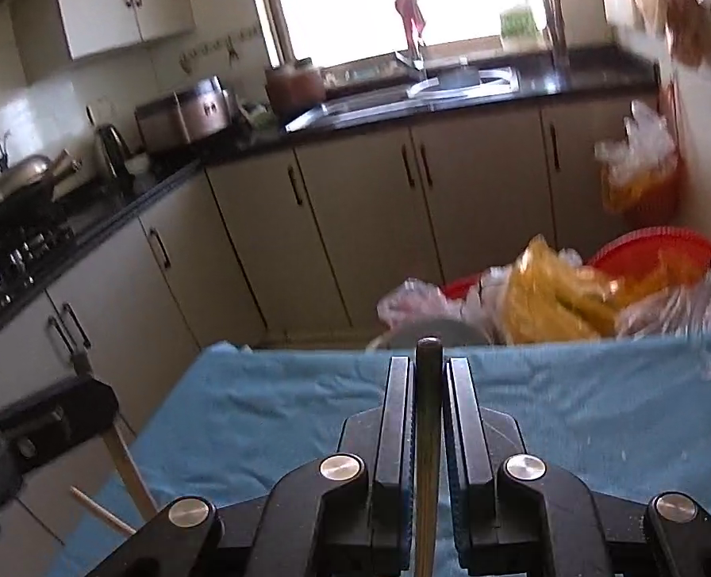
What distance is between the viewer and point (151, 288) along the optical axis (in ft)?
4.393

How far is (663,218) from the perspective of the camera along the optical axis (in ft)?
3.356

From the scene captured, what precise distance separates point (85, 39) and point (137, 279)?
2.767 ft

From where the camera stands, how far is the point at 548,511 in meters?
0.069

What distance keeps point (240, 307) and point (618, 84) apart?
1435 millimetres

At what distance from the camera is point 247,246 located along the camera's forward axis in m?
1.706

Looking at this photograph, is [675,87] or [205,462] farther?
[675,87]

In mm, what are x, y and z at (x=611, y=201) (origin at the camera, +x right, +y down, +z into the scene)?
(608, -202, 1036)

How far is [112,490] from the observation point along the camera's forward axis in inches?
17.51

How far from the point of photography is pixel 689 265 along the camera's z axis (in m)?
0.684

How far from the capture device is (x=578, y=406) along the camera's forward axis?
0.394 meters

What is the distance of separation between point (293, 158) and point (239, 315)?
24.45 inches

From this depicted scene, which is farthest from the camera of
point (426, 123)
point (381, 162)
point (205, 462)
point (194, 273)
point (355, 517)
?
point (194, 273)

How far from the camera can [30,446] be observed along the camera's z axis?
11.2 cm

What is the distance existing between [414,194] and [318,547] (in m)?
1.396

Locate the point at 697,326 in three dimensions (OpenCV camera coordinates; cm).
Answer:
(26.9, 3.6, 31.9)

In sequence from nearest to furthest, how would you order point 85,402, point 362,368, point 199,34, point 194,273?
1. point 85,402
2. point 362,368
3. point 194,273
4. point 199,34

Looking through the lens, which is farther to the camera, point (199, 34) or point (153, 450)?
point (199, 34)

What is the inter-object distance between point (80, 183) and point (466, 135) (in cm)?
144.3

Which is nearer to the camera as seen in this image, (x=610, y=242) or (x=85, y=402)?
(x=85, y=402)

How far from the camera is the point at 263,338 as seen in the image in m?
1.892

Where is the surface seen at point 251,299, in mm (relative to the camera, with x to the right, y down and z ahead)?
(-394, 44, 1829)

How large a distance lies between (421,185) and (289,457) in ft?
3.567
